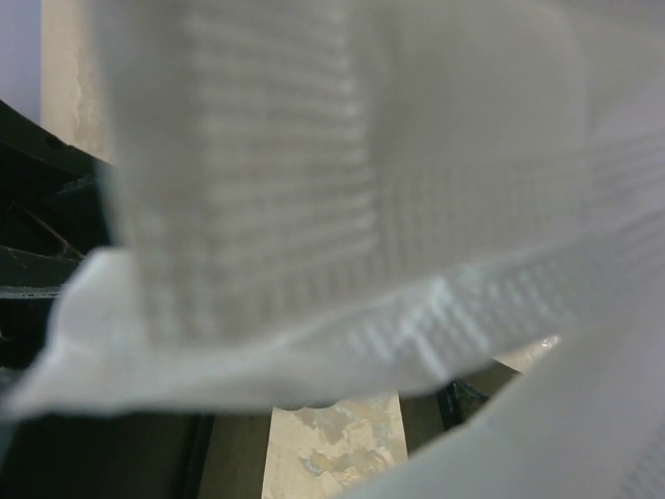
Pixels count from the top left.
Operator: I need the depth offset of pixel <350, 435> relative to pixel <480, 475>, please. In mm, please.
Robot: around 234 mm
Operator: please estimate depth for pixel <48, 127>
In mm, please.
Robot: around 532 mm
Operator: What's the additional depth of pixel <397, 406> compared with pixel <55, 151>, in mm?
Robot: around 112 mm
Operator: What's the depth of pixel <436, 406> in this frame, in mm?
Robot: around 81 mm
Operator: Length of the straight line joining pixel <436, 406> and pixel <480, 475>, in mm?
Robot: around 19 mm
Operator: Where along the depth axis is pixel <477, 461>, counting from the camera, in mm?
Robot: around 61 mm
Operator: How long would a straight line from pixel <55, 151> to pixel <48, 127> be, in mm?
Robot: around 482 mm
Operator: How far do you reckon pixel <477, 461> is from pixel <397, 406>, in mm?
Robot: around 220 mm
